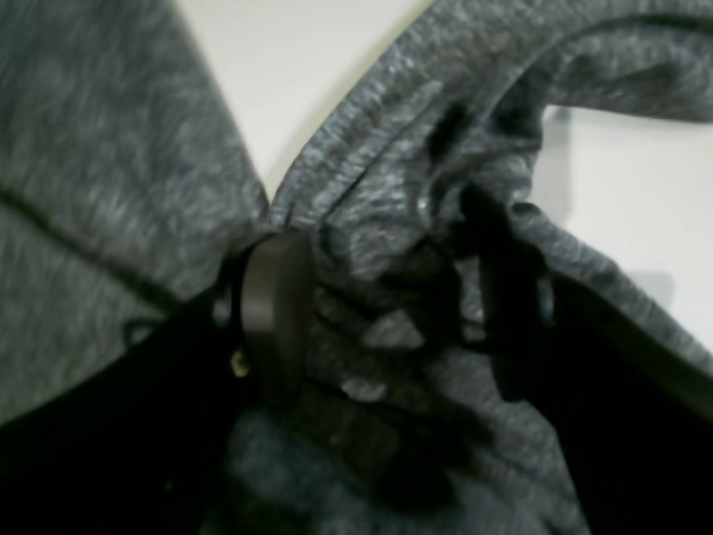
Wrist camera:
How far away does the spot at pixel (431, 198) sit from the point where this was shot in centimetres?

Somewhere near 10.5 cm.

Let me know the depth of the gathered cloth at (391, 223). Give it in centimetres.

Close to 10.7 cm.

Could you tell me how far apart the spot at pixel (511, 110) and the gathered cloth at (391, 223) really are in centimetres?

Just about 4.2 cm.

